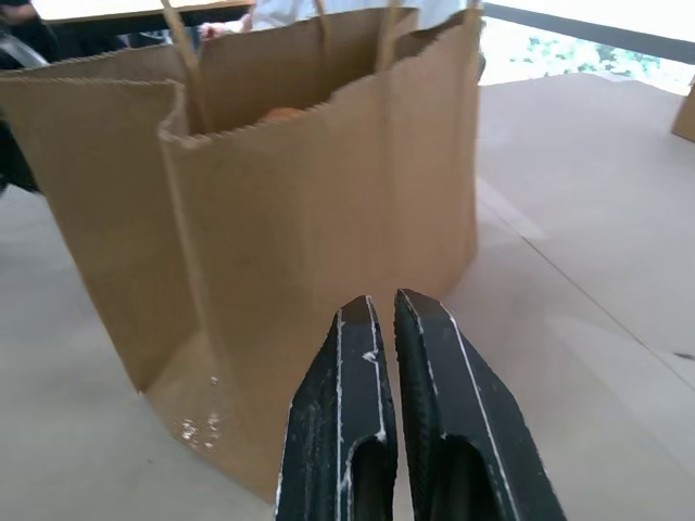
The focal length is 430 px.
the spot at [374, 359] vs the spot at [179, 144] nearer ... the spot at [374, 359]
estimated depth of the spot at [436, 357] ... 6.8 cm
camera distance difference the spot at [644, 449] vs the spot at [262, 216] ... 8.0 cm
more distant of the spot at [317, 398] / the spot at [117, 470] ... the spot at [117, 470]
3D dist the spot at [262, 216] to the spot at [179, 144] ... 2.5 cm
